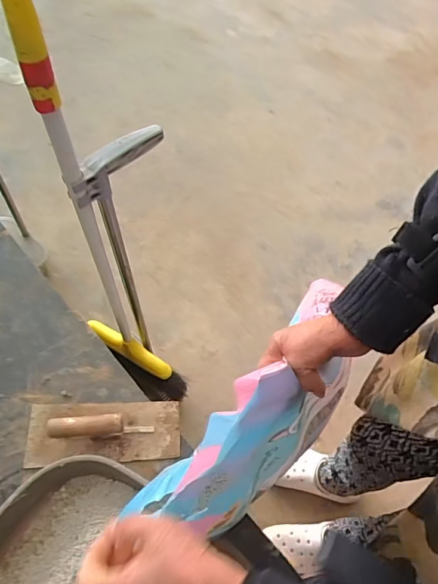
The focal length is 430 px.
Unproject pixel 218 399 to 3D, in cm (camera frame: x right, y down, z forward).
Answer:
(-0.1, 28.3, 114.9)

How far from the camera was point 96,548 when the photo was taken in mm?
329

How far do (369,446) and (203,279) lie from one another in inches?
31.98

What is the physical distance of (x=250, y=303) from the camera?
1302 mm

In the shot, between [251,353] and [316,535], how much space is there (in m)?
0.453

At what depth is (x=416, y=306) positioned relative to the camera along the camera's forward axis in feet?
1.133

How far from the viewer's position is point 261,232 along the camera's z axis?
1.496 metres

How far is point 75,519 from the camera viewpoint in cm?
61.9

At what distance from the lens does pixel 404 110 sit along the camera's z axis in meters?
1.937

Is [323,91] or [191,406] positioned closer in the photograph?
[191,406]

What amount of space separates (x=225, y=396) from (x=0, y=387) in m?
0.579

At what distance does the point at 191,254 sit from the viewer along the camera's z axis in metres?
1.426

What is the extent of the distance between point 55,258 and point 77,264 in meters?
0.067

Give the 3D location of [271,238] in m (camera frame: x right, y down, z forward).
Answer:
(0.181, -0.183, 1.486)

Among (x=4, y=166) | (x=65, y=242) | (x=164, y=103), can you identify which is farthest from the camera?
(x=164, y=103)

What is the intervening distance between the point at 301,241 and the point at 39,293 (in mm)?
926

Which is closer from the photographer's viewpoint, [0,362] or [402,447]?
[402,447]

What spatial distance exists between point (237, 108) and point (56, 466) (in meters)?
1.640

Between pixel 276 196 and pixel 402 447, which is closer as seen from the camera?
pixel 402 447

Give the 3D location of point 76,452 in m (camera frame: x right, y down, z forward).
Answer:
(-0.224, 0.252, 0.682)

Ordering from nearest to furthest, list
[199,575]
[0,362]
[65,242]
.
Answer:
[199,575]
[0,362]
[65,242]

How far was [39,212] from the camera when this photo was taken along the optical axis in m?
1.438

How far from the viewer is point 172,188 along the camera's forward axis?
1.569 meters
